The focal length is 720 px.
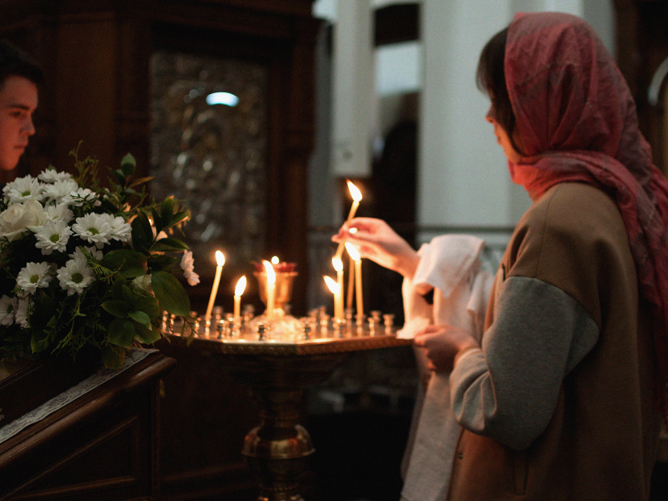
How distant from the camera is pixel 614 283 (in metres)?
1.36

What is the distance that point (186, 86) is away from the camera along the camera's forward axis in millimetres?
3734

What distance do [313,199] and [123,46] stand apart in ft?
15.5

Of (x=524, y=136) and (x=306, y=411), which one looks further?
(x=306, y=411)

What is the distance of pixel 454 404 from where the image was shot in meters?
1.50

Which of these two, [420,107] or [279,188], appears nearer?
[279,188]

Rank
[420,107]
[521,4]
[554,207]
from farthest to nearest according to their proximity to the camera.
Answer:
[420,107]
[521,4]
[554,207]

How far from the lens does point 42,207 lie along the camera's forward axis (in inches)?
59.4

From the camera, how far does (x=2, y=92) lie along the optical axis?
6.81ft

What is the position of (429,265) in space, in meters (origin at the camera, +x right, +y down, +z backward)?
(0.26, 0.04, -1.98)

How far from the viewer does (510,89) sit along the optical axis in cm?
149

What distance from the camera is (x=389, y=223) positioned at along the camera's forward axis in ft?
24.3

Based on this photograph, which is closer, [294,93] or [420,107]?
[294,93]

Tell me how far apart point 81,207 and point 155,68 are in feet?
7.73

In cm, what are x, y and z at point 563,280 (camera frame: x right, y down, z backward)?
(43, 6, -134)

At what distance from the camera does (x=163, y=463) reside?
3.48 meters

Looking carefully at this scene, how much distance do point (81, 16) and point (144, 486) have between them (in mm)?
2576

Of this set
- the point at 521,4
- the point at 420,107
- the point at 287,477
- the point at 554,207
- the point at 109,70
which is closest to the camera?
the point at 554,207

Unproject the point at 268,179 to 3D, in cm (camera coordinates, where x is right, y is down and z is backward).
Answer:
(-36, -39, -397)

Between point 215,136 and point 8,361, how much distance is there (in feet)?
8.62

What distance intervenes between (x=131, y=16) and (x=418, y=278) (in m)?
2.18

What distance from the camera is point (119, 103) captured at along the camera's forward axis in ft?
11.2

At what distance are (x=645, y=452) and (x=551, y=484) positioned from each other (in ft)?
0.81
